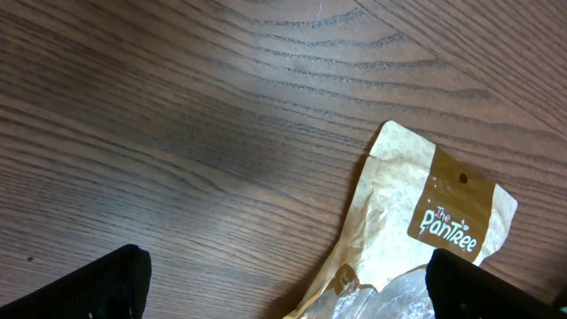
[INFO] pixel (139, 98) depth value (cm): 15.9
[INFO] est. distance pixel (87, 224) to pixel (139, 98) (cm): 8.8
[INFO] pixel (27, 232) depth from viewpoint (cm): 17.2
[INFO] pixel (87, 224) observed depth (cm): 17.8
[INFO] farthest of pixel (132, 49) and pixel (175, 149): pixel (175, 149)
